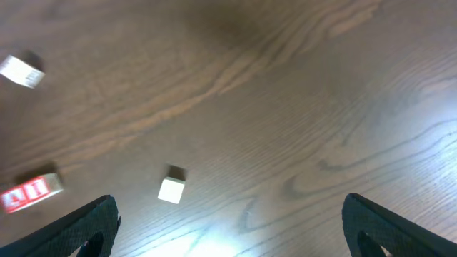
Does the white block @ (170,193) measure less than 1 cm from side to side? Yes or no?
no
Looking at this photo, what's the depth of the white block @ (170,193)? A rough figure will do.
Its depth is about 34 cm.
